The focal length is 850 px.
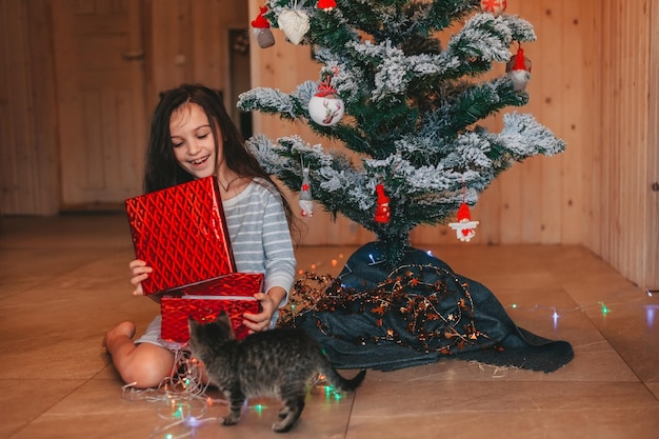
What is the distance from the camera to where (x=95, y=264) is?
159 inches

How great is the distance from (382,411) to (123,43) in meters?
5.18

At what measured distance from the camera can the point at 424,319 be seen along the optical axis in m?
2.37

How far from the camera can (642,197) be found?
10.7ft

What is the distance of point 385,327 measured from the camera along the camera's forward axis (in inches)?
94.3

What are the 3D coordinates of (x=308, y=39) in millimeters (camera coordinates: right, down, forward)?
(-58, -510, 2396)

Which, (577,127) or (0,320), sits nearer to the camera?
(0,320)

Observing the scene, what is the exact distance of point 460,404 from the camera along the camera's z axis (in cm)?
193

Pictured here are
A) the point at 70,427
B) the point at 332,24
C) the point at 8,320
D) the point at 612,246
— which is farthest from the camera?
the point at 612,246

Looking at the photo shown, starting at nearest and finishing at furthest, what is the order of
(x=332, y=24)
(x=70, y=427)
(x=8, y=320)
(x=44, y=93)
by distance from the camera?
1. (x=70, y=427)
2. (x=332, y=24)
3. (x=8, y=320)
4. (x=44, y=93)

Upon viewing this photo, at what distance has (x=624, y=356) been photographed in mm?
2311

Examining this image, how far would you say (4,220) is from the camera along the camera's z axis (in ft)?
19.5

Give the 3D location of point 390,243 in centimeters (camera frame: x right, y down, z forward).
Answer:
(18, 7, 254)

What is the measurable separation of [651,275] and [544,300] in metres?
0.47

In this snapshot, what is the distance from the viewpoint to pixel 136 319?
2.89m

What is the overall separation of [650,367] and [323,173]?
1.01 meters

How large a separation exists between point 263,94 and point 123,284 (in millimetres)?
1464

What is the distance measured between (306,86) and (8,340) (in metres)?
1.23

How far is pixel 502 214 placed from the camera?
4.41 m

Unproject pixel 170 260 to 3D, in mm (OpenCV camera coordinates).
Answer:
(-380, 98, 2016)

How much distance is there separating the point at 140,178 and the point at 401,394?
4912mm

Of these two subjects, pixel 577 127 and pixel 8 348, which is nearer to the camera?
pixel 8 348

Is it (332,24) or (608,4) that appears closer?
(332,24)
